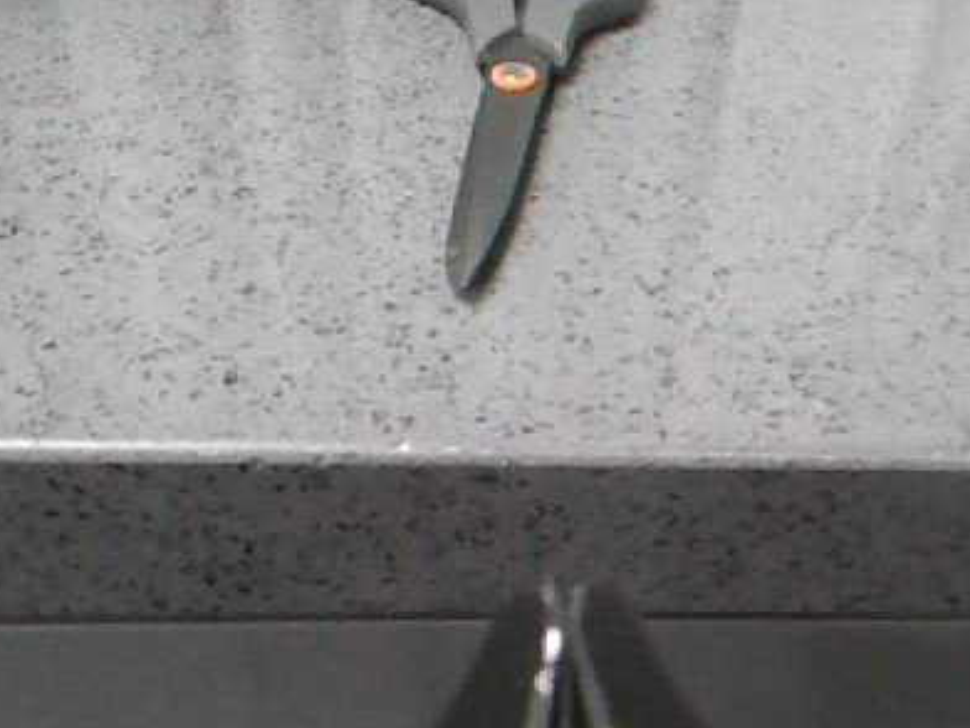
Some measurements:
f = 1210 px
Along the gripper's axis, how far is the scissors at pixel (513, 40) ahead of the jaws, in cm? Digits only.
21.2
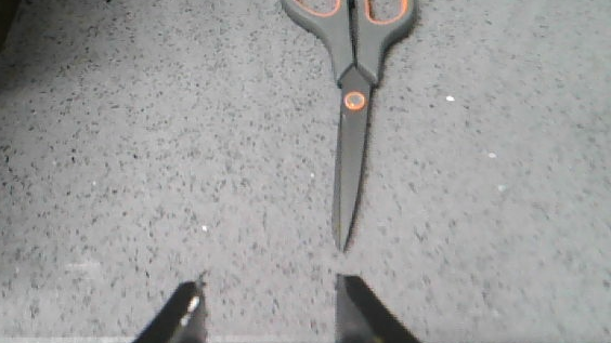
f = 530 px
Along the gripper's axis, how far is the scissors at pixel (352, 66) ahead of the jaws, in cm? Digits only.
18.9
